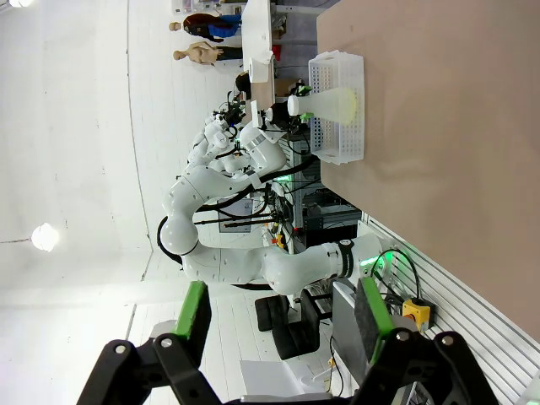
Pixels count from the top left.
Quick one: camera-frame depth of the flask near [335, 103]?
2.4 ft

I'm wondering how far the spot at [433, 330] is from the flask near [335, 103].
2.2 ft

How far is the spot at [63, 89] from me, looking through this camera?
12.7 ft

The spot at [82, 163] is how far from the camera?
14.5 ft

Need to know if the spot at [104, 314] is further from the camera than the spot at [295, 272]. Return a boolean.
true

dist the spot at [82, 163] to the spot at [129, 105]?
4.3 ft

